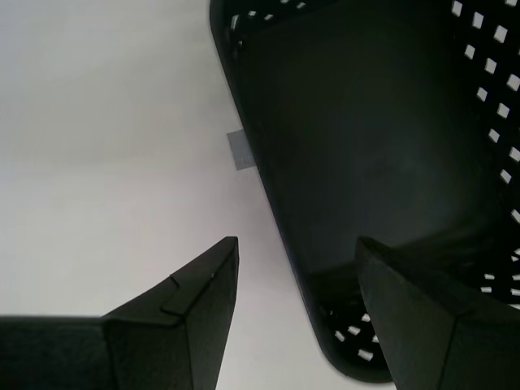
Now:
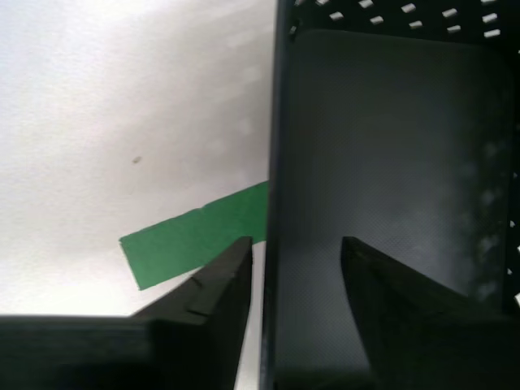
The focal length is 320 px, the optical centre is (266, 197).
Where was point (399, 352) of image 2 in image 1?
on the gripper
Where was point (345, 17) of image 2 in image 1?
moved
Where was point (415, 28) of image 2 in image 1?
out of view
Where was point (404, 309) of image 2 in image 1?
on the gripper
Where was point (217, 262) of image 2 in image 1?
on the gripper
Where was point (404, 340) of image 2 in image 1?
on the gripper
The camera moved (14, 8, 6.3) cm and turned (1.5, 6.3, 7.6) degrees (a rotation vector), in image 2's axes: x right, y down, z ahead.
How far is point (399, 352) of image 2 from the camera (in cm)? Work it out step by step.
Same point in image 1: it moves with the camera, so can't triangulate
Depth ≈ 6.8 cm
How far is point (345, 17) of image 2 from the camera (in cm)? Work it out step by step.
Same point in image 1: it moved, so can't triangulate
Depth ≈ 14.1 cm
